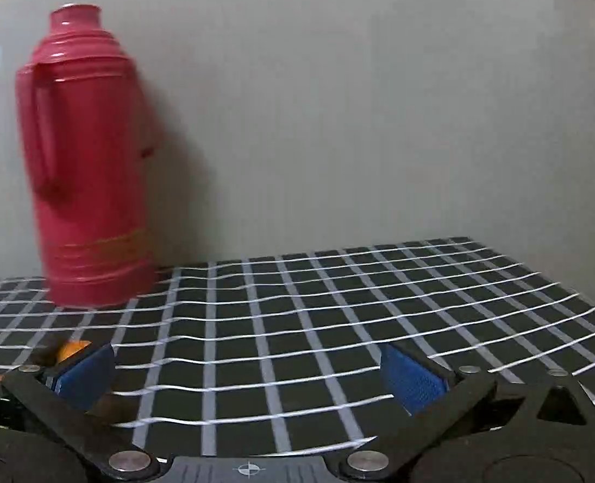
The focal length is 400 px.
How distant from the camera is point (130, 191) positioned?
0.431 meters

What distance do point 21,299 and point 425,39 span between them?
0.700m

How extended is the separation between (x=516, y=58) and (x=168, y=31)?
0.589 metres

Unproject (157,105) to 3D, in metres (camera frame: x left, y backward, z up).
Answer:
(0.189, -0.517, 0.190)

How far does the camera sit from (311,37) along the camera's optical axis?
1.755 feet

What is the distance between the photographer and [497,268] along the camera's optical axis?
502mm

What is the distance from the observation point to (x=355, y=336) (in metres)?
0.362

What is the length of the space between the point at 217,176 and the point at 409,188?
0.961 feet

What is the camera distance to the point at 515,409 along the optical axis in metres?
0.076

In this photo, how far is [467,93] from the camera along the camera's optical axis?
601mm

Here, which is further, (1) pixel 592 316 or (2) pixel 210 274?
(2) pixel 210 274

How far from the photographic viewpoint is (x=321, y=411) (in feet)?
0.862

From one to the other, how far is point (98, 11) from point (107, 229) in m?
0.266

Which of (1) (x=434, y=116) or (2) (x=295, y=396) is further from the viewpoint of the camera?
(1) (x=434, y=116)

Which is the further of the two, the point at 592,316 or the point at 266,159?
the point at 266,159

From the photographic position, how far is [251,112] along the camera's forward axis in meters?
0.546

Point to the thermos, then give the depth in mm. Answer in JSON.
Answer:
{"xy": [87, 165], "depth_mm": 380}

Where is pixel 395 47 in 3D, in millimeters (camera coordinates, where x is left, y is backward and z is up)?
(-157, -561, 294)
